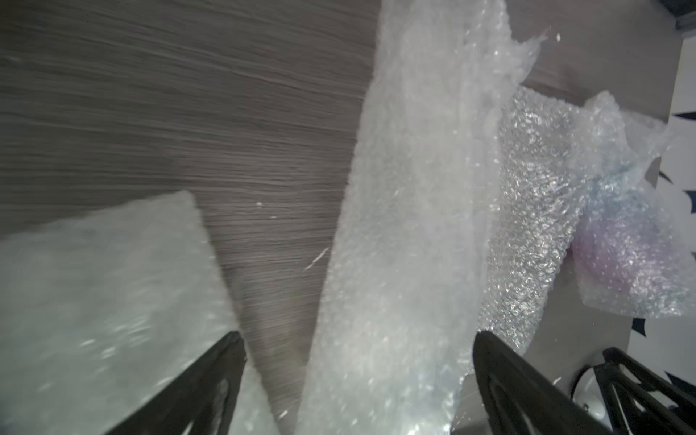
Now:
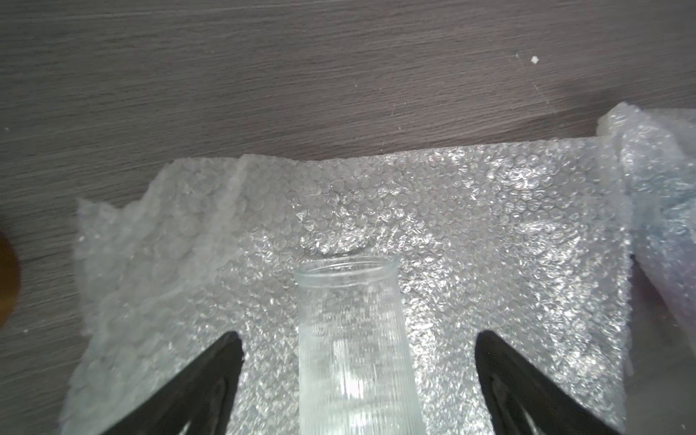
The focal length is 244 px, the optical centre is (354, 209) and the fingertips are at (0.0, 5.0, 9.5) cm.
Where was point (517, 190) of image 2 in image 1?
[527, 132]
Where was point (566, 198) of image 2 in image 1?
[556, 149]
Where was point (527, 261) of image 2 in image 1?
[517, 193]
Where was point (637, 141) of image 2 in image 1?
[607, 122]
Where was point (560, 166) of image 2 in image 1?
[562, 122]
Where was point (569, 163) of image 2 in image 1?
[568, 122]
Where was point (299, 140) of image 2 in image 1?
out of view
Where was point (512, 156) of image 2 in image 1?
[534, 102]
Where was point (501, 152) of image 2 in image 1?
[528, 96]
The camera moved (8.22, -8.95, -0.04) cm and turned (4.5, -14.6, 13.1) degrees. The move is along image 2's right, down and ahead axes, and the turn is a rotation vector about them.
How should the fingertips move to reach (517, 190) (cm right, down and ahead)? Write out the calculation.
Match in image 1: (527, 132)
Lens distortion: small
Without the rotation = (527, 132) rotated by (-4.5, 14.6, -13.1) degrees = (607, 84)
Parallax in y = 84 - 190 = -106 px
Pixels from centre = 84 - 209 = -125 px
Depth = (focal length · move down - pixels from centre · move ahead) / parallax = (244 · (-8.95) - (-125) · (-0.04)) / (-106) = (-2183.8 - 5) / (-106) = -2188.8 / (-106) = 20.6 cm
Right of the camera = (x - centre x) · depth / focal length = (517 - 354) · 20.6 / 244 = 13.8 cm
Down from the camera = (y - centre y) · depth / focal length = (190 - 209) · 20.6 / 244 = -1.6 cm
Offset = (right, down, depth) - fingertips = (13.8, -1.6, 20.6) - (0.0, 5.0, 9.5) = (13.8, -6.6, 11.1) cm
Would the fingertips close on that exact spot? no
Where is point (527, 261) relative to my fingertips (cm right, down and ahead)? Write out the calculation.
Match in image 1: (517, 193)
Lens distortion: small
Without the rotation = (517, 193) rotated by (-4.5, 14.6, -13.1) degrees = (617, 157)
Parallax in y = 157 - 261 = -104 px
Pixels from centre = 157 - 209 = -52 px
Depth = (focal length · move down - pixels from centre · move ahead) / parallax = (244 · (-8.95) - (-52) · (-0.04)) / (-104) = (-2183.8 - 2.08) / (-104) = -2185.88 / (-104) = 21.0 cm
Right of the camera ≈ 14.9 cm
Down from the camera ≈ 4.2 cm
Offset = (right, down, depth) - fingertips = (14.9, 4.2, 21.0) - (0.0, 5.0, 9.5) = (14.9, -0.8, 11.5) cm
Would the fingertips close on that exact spot? no
